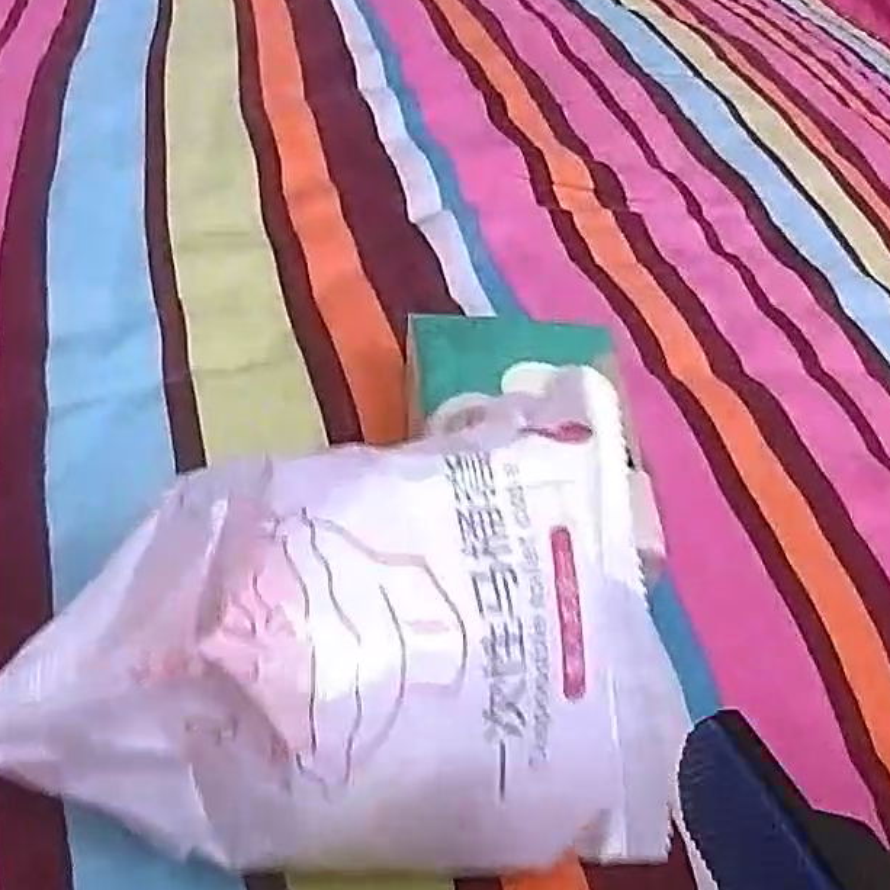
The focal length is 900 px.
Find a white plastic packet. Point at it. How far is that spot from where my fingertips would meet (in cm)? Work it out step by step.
Where the fingertips would meet: at (317, 736), depth ≈ 13.1 cm
White plastic packet: at (363, 658), depth ≈ 12.8 cm
Ahead = object depth - fingertip depth = 12.8 - 13.1 = -0.3 cm
Right of the fingertips ≈ 0.7 cm
Down from the fingertips ≈ -1.2 cm
Total distance = √(ahead² + right² + down²) = √((-0.3)² + 0.7² + (-1.2)²) = 1.4 cm
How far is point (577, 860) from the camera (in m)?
0.15
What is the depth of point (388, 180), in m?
0.29
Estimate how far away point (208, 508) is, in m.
0.14
